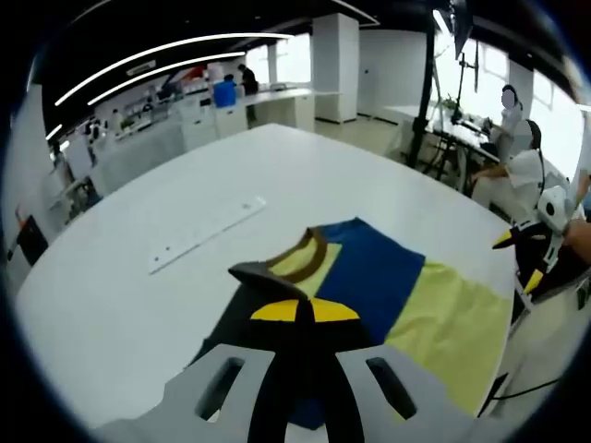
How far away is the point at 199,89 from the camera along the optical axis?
4.37 metres

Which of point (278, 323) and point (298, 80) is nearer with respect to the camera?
point (278, 323)

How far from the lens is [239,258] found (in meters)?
0.32

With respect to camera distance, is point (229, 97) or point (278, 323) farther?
point (229, 97)

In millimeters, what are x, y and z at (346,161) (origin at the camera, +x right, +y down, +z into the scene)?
(136, -175, 588)

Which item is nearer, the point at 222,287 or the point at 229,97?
the point at 222,287

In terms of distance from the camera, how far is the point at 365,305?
0.24 m

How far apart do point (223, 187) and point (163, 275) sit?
284 millimetres

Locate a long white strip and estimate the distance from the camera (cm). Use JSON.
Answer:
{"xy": [205, 233], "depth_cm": 36.6}

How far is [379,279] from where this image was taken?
266mm

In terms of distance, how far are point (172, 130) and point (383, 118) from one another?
177.29 inches

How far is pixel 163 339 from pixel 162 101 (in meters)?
6.38

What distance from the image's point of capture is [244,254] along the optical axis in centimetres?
32.6

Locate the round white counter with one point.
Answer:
[138, 305]

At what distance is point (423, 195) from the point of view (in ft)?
1.47

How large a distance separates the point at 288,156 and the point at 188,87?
6098 mm

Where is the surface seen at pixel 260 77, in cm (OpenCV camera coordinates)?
(-130.3, -433.8, 480.5)

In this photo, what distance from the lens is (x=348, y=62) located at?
2.97 metres

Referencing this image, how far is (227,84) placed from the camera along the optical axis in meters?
1.88
